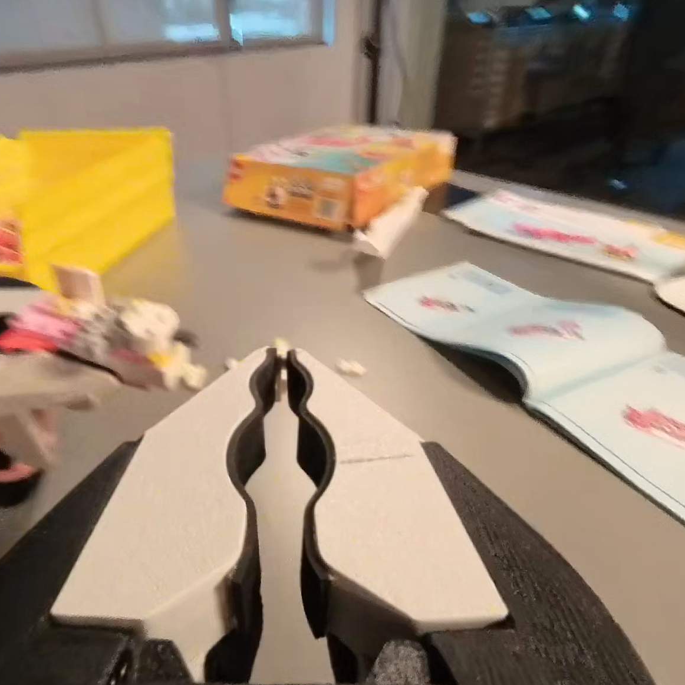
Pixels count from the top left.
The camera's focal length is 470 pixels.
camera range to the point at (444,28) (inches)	143.8
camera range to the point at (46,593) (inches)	2.3
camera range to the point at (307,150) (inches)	25.3
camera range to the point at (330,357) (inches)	14.1
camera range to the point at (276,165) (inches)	23.2
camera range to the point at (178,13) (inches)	111.7
